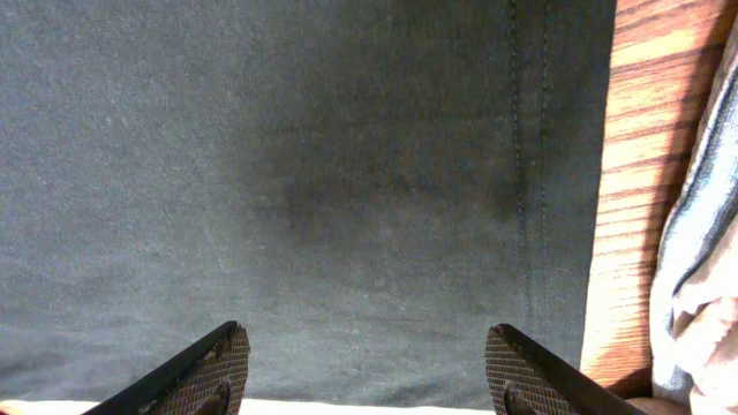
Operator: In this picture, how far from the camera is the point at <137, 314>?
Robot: It's roughly 0.173 metres from the lens.
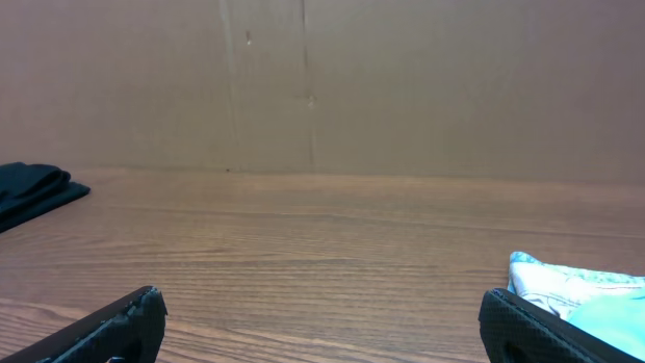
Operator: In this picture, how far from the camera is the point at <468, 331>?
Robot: It's roughly 0.309 metres from the lens.
